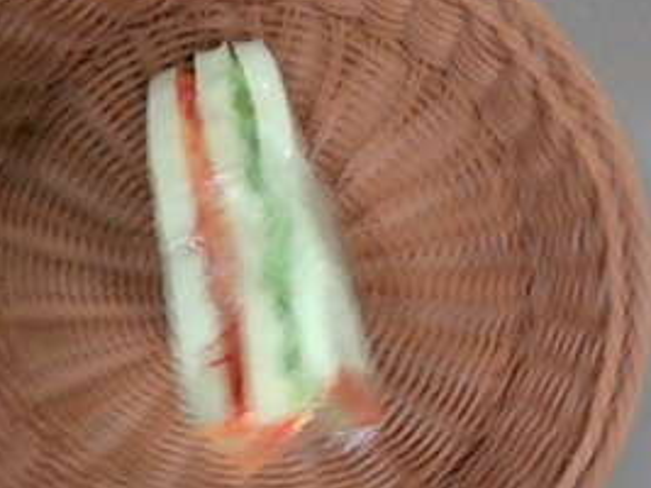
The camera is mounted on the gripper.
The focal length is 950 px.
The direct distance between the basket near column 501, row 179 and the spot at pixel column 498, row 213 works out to 1.3 cm.
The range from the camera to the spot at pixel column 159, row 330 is 38.7 cm.
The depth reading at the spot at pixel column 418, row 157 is 36.6 cm.
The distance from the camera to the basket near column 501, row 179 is 36.8 cm.
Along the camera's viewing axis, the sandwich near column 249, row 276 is 28.7 cm out.
